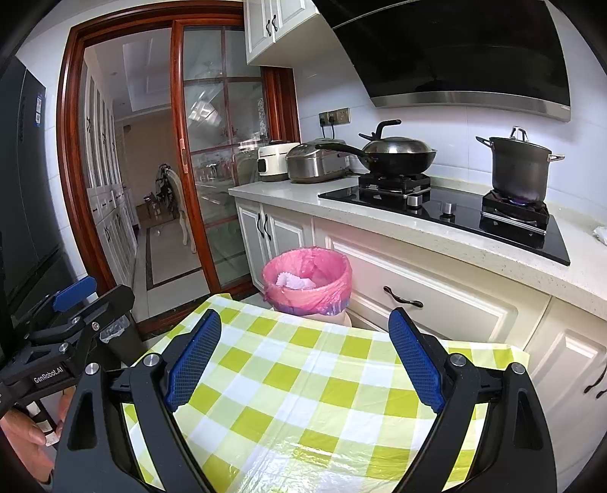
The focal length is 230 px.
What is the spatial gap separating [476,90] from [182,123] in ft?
4.865

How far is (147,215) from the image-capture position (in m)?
4.531

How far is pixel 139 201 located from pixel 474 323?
5.871m

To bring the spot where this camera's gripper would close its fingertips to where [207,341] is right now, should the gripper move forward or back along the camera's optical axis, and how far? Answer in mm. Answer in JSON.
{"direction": "back", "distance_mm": 29}

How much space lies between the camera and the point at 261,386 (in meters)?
0.373

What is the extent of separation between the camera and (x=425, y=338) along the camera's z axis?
91mm

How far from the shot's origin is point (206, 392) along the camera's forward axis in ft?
1.172

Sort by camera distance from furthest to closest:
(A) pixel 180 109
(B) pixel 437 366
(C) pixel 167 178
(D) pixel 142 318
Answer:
(C) pixel 167 178 > (D) pixel 142 318 > (A) pixel 180 109 > (B) pixel 437 366

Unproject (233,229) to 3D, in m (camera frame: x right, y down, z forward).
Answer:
(-0.512, -0.151, 1.613)

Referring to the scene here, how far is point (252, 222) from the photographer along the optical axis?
1.241 meters

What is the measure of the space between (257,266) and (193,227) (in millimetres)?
488

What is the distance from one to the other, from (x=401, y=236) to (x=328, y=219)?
0.279m

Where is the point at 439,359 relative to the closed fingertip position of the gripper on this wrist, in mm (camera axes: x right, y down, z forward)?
(54, 8, -52)

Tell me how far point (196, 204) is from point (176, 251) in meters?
1.690

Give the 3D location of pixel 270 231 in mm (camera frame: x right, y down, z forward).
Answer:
(-162, -89, 1095)

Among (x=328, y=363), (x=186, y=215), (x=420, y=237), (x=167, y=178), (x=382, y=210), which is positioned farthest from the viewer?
(x=186, y=215)

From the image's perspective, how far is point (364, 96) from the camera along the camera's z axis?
1.018 metres

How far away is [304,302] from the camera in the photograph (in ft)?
1.791

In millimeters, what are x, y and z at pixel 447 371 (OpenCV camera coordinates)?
(57, 48, 71)

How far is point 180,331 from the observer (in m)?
0.519

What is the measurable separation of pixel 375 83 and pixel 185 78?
115.7 centimetres

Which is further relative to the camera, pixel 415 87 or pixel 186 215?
pixel 186 215

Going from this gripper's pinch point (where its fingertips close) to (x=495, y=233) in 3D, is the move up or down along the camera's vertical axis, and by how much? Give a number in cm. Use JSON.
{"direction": "up", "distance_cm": 7.5}

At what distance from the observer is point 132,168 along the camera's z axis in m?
3.938

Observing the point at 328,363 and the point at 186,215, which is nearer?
the point at 328,363

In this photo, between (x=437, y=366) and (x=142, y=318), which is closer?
(x=437, y=366)

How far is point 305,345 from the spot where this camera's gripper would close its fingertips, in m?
0.370
